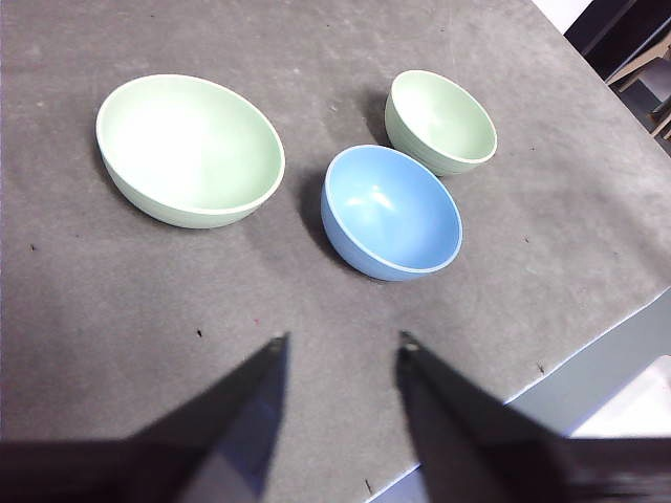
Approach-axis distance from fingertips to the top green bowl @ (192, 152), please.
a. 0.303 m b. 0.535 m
a.
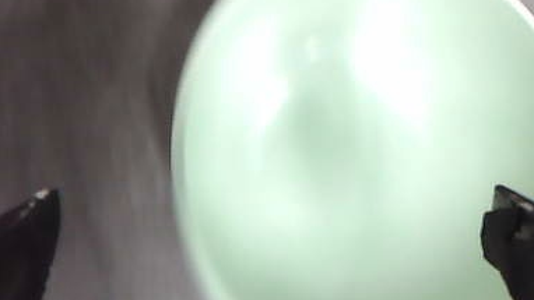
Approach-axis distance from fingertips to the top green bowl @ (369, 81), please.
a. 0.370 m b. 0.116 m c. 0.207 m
b.
